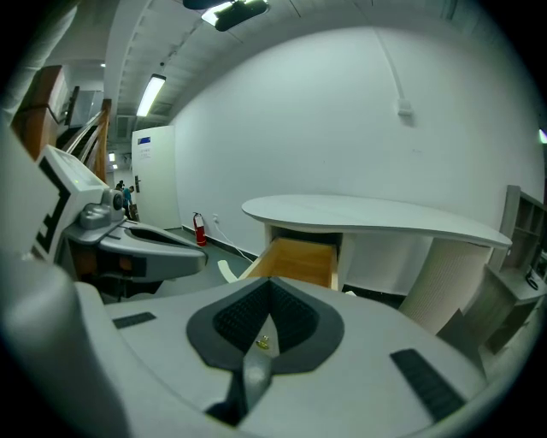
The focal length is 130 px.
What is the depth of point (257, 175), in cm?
106.2
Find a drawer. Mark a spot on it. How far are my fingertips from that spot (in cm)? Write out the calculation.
Where the fingertips would meet: pixel (265, 276), depth: about 10.7 cm
Drawer: pixel (302, 260), depth: about 46.3 cm
Forward = object depth - fingertip depth = 46.3 - 10.7 = 35.6 cm
Right of the fingertips: about 11.8 cm
Down from the fingertips: about 11.6 cm
Total distance = sqrt(forward^2 + right^2 + down^2) = sqrt(35.6^2 + 11.8^2 + 11.6^2) = 39.3 cm
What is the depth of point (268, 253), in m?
0.399
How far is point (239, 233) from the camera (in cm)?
135.1
